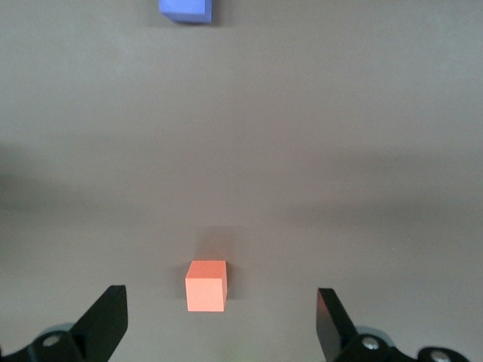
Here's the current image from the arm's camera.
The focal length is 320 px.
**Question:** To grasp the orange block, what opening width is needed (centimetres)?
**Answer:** 6.8 cm

